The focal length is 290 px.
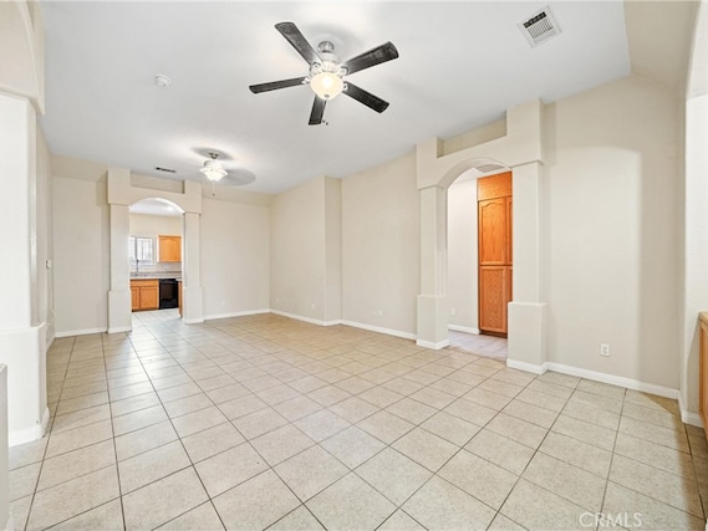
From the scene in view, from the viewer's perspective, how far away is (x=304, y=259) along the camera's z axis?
21.2 feet

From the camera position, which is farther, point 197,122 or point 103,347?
point 103,347

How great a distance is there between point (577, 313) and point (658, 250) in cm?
89

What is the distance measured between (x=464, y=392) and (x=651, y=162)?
2775 millimetres

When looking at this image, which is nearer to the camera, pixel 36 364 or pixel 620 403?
pixel 36 364

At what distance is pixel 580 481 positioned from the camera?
170cm

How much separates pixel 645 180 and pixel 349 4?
121 inches

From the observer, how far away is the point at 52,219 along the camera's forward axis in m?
4.75

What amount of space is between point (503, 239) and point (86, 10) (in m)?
5.61

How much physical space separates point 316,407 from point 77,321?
5.24 m

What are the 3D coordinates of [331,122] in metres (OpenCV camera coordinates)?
(-0.29, -1.84, 3.70)

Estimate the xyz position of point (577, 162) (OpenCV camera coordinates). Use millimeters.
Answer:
(2392, -1106, 3182)

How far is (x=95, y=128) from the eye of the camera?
12.3ft

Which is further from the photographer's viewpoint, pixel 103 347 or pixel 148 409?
pixel 103 347

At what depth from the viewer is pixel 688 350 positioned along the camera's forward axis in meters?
2.36

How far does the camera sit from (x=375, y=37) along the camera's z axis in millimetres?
2308

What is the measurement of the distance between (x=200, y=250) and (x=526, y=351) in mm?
6378

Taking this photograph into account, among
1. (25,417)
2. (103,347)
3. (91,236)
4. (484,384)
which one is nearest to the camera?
(25,417)

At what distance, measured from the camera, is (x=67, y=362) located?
3.58 meters

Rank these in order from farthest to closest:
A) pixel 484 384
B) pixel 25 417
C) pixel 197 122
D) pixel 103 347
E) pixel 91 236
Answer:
1. pixel 91 236
2. pixel 103 347
3. pixel 197 122
4. pixel 484 384
5. pixel 25 417

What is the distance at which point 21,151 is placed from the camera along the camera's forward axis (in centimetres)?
192

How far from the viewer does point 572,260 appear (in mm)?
3220

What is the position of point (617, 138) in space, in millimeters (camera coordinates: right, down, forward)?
(2606, -1257, 2955)
